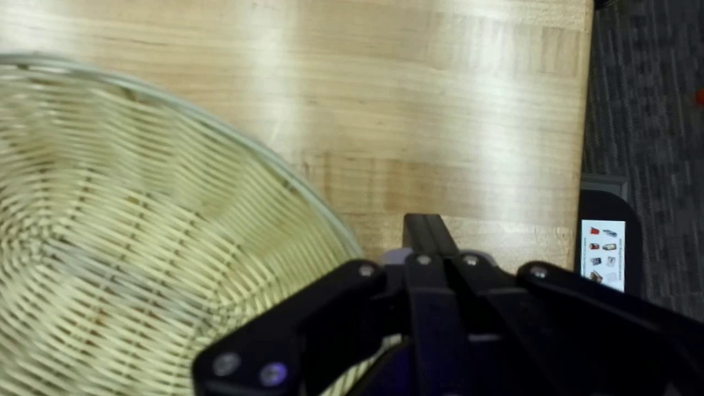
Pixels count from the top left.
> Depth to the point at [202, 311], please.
The camera is 20.1 cm from the point at [202, 311].
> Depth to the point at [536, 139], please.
The camera is 21.2 cm from the point at [536, 139].
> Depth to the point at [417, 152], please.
The camera is 20.8 cm from the point at [417, 152].
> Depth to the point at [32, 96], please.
The camera is 17.0 cm from the point at [32, 96].
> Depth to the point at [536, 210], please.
The camera is 21.1 cm from the point at [536, 210].
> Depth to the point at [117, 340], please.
The camera is 20.0 cm from the point at [117, 340].
